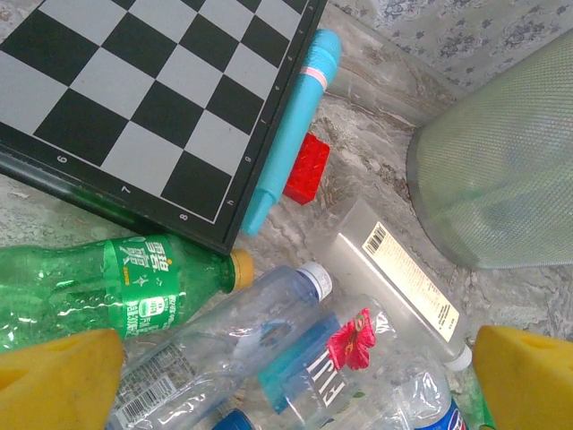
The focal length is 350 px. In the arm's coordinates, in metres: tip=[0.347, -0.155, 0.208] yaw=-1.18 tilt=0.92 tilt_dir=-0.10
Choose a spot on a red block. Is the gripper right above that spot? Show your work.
Red block: pixel (303, 183)
Going straight down, the gripper lands at: (166, 341)
Error right in the picture ≈ 0.110 m
Error up in the picture ≈ 0.136 m
Picture right, in the arm's axes = (cos(yaw), sin(yaw)) = (cos(-1.18), sin(-1.18)) = (0.381, -0.925)
Picture up, in the arm's axes = (-sin(yaw), cos(yaw)) = (0.925, 0.381)
Move = error right × picture right + error up × picture up = 0.110 × (0.381, -0.925) + 0.136 × (0.925, 0.381) = (0.168, -0.050) m
New position = tip + move = (0.347, -0.155) + (0.168, -0.050) = (0.515, -0.205) m
Length of the move = √(0.168² + (-0.050)²) = 0.175 m
Lined up (within 0.02 m)? 0.175 ≥ 0.02, so no
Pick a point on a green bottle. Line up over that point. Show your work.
Green bottle: pixel (134, 286)
Going straight down, the gripper lands at: (166, 341)
Error right in the picture ≈ -0.025 m
Error up in the picture ≈ 0.029 m
Picture right, in the arm's axes = (cos(yaw), sin(yaw)) = (cos(-1.18), sin(-1.18)) = (0.381, -0.925)
Picture up, in the arm's axes = (-sin(yaw), cos(yaw)) = (0.925, 0.381)
Move = error right × picture right + error up × picture up = -0.025 × (0.381, -0.925) + 0.029 × (0.925, 0.381) = (0.017, 0.034) m
New position = tip + move = (0.347, -0.155) + (0.017, 0.034) = (0.364, -0.121) m
Length of the move = √(0.017² + 0.034²) = 0.038 m
Lined up before the move (within 0.02 m)? 0.038 ≥ 0.02, so no
